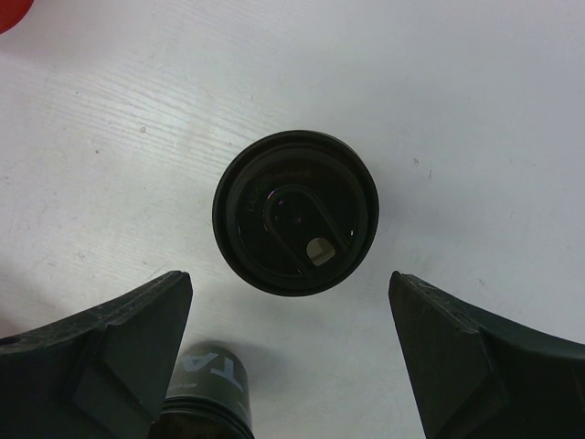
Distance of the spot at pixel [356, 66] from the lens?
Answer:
27 centimeters
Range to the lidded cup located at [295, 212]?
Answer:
18 centimeters
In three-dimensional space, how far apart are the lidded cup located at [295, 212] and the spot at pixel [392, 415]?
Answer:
25 centimeters
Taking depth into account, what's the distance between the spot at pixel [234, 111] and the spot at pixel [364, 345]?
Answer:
22 centimeters
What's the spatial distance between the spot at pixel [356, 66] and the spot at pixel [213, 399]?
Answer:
25 centimeters
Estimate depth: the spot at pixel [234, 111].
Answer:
27 centimeters
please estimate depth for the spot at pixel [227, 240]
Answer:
19 centimeters
